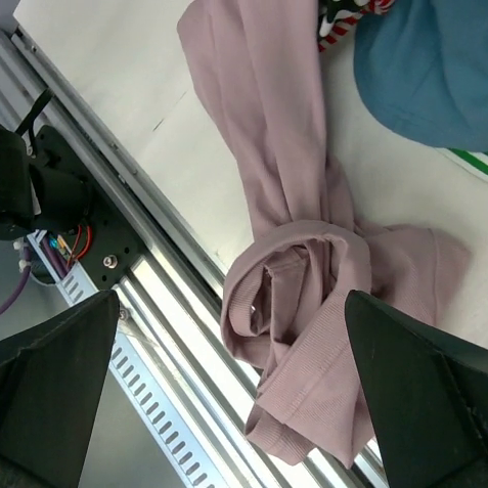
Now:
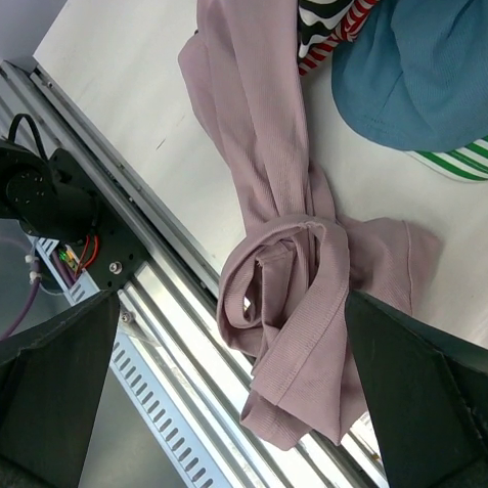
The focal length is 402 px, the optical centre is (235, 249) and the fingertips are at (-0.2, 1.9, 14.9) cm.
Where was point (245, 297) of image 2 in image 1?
[251, 305]
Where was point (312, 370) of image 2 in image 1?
[325, 392]
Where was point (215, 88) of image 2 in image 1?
[220, 66]
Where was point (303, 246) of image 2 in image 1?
[318, 255]
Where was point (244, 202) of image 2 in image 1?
[251, 199]
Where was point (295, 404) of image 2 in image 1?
[304, 425]
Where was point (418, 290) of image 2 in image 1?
[444, 307]
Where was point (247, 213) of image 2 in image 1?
[254, 212]
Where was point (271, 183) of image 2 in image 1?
[283, 181]
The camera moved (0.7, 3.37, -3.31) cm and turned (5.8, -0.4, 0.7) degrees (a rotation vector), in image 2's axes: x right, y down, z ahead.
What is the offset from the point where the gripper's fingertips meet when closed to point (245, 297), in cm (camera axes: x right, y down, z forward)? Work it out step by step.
In image 1: (251, 305)
Lens distortion: small
Corrected for the turn = (251, 305) rotated by (-5.8, 0.4, -0.7) degrees = (255, 347)
Shift in y = 347 - 297 = 50 px
Pixels from centre = 347 - 249 = 98 px
Depth = (focal length × move down - pixels from centre × move ahead) / shift = (402 × 3.37 - 98 × (-3.31)) / 50 = (1354.74 - (-324.38)) / 50 = 1679.12 / 50 = 33.6 cm
Right of the camera = (x - centre x) × depth / focal length = (245 - 235) × 33.6 / 402 = 0.8 cm
Down from the camera = (y - centre y) × depth / focal length = (297 - 249) × 33.6 / 402 = 4.0 cm
Offset = (right, down, depth) - fingertips = (0.8, 4.0, 33.6) - (-0.2, 1.9, 14.9) = (1.0, 2.1, 18.7) cm
Between the fingers? no
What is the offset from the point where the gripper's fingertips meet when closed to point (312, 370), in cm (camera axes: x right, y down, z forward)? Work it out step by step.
In image 1: (325, 392)
Lens distortion: small
Corrected for the turn = (325, 392) rotated by (-5.8, 0.4, -0.7) degrees = (334, 439)
Shift in y = 439 - 370 = 69 px
Pixels from centre = 439 - 249 = 190 px
Depth = (focal length × move down - pixels from centre × move ahead) / shift = (402 × 3.37 - 190 × (-3.31)) / 69 = (1354.74 - (-628.9)) / 69 = 1983.64 / 69 = 28.7 cm
Right of the camera = (x - centre x) × depth / focal length = (312 - 235) × 28.7 / 402 = 5.5 cm
Down from the camera = (y - centre y) × depth / focal length = (370 - 249) × 28.7 / 402 = 8.6 cm
Offset = (right, down, depth) - fingertips = (5.5, 8.6, 28.7) - (-0.2, 1.9, 14.9) = (5.7, 6.7, 13.8) cm
Between the fingers? no
